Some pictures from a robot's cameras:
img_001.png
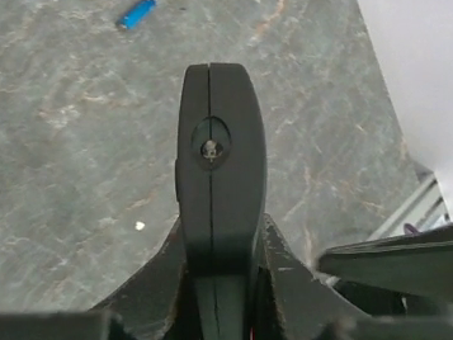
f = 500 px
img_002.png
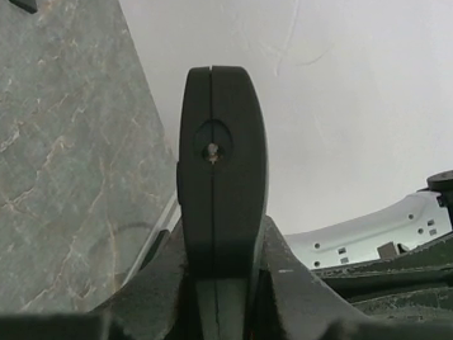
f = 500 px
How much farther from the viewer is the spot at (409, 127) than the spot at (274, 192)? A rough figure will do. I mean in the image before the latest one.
229 millimetres

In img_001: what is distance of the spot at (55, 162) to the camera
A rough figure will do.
344 millimetres

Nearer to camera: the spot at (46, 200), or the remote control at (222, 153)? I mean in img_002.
The remote control at (222, 153)

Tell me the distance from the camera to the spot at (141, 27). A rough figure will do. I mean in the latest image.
743 millimetres

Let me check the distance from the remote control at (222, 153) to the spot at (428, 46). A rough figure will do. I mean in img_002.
741 millimetres

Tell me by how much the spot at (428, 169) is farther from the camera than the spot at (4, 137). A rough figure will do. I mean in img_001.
424 millimetres

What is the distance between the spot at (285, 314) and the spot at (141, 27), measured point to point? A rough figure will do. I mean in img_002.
719 millimetres

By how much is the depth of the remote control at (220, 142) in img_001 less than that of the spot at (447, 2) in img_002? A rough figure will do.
627 millimetres

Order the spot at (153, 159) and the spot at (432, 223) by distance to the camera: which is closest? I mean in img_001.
The spot at (153, 159)

